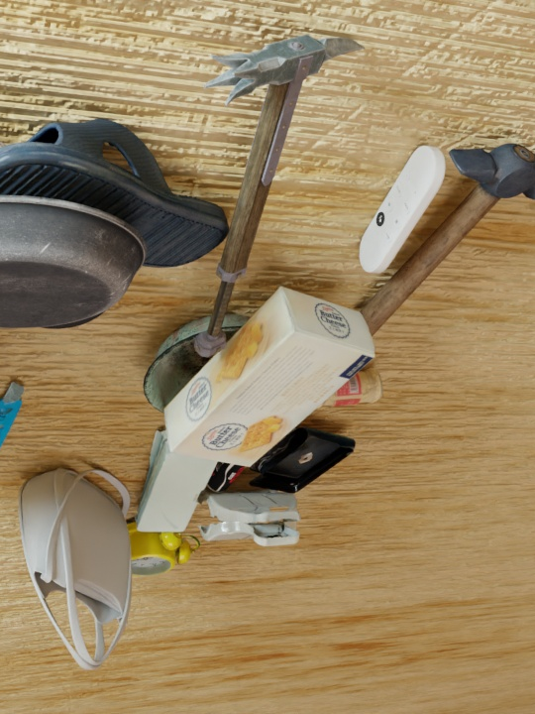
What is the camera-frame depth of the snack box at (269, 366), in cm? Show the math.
Opposite edges: (342, 306), (195, 458)
Real size parallel to the image plane ≈ 20.7 cm
Size in pixels = sqrt((342 - 195)^2 + (458 - 306)^2) = 211 px
Focal length ≈ 910 px
Distance = focal length * real size / size in pixels = 910 * 20.7 / 211 = 89.3 cm
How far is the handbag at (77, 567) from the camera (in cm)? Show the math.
Opposite edges: (74, 470), (81, 667)
Real size parallel to the image plane ≈ 23.0 cm
Size in pixels = sqrt((81 - 74)^2 + (667 - 470)^2) = 197 px
Distance = focal length * real size / size in pixels = 910 * 23.0 / 197 = 106.2 cm
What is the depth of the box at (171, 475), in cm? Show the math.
Opposite edges: (164, 431), (141, 531)
Real size parallel to the image plane ≈ 12.5 cm
Size in pixels = sqrt((164 - 141)^2 + (531 - 431)^2) = 103 px
Distance = focal length * real size / size in pixels = 910 * 12.5 / 103 = 110.4 cm
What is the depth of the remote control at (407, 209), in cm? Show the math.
Opposite edges: (438, 148), (363, 270)
Real size parallel to the image plane ≈ 12.6 cm
Size in pixels = sqrt((438 - 363)^2 + (270 - 148)^2) = 143 px
Distance = focal length * real size / size in pixels = 910 * 12.6 / 143 = 80.2 cm
